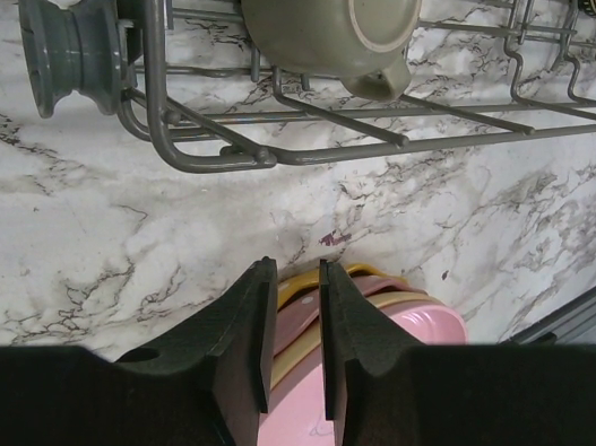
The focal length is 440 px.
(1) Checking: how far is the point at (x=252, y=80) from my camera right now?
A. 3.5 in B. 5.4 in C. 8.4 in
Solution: C
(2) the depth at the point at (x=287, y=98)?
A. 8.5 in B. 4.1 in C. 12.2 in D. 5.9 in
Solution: A
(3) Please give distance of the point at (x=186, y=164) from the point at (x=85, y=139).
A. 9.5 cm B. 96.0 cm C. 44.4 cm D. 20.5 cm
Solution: A
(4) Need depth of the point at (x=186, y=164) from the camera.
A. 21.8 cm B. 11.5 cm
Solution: B
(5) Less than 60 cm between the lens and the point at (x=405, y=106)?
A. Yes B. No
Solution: A
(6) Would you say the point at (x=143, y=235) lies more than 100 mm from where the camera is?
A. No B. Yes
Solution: B
